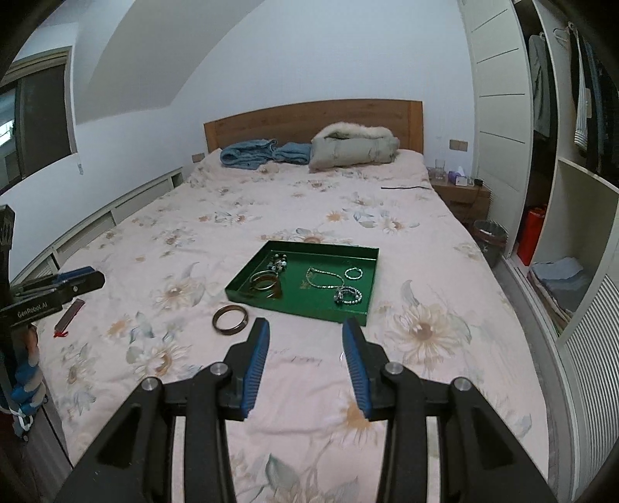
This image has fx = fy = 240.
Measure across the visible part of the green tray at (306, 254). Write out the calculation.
Actual size ≈ 30.3 cm
Opposite edges: (242, 268), (372, 287)
Size in the image = √((372 - 242)² + (287 - 268)²) = 131 px
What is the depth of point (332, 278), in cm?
52.7
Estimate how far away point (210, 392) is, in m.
0.06
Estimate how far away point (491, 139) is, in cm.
112.0
